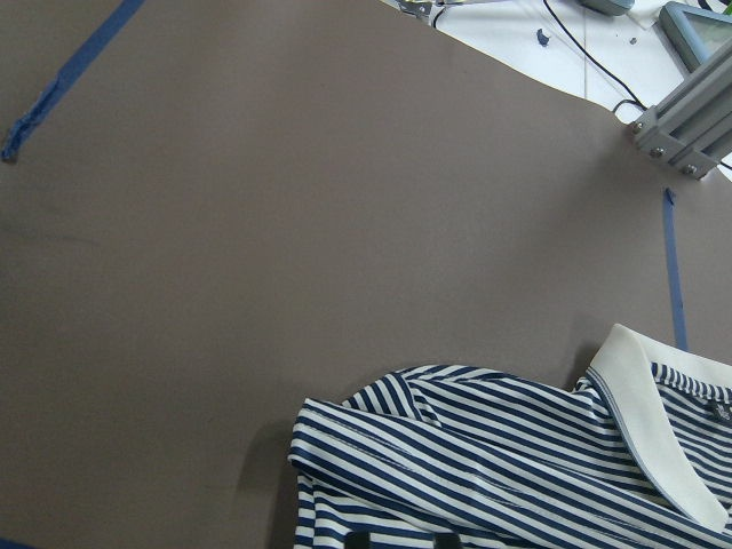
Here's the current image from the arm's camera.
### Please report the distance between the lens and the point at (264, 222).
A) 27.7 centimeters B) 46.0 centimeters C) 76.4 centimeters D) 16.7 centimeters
A) 27.7 centimeters

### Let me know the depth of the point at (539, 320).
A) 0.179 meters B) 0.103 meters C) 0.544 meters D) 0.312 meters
D) 0.312 meters

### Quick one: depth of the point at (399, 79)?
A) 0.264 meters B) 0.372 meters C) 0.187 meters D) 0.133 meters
B) 0.372 meters

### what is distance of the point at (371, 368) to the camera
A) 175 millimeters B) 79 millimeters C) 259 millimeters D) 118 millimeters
C) 259 millimeters

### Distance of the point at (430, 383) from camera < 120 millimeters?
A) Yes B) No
B) No

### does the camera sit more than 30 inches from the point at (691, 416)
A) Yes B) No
B) No

